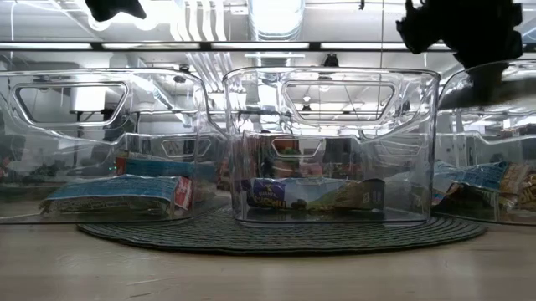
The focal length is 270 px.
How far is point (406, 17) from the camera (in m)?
0.322
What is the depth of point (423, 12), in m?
0.313
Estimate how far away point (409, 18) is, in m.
0.319
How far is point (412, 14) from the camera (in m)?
0.318
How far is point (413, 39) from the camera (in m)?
0.345
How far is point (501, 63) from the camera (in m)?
0.279
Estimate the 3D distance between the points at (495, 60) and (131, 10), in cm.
51.3
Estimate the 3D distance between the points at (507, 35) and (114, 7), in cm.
54.5
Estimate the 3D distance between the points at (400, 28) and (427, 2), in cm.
8.0
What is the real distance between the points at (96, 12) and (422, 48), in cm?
54.2
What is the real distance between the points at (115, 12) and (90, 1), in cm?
4.7
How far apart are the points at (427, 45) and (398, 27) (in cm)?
5.8
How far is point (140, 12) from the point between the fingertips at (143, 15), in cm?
0.7
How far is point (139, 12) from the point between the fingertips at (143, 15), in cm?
0.8
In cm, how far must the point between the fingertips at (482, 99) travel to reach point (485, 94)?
1.3
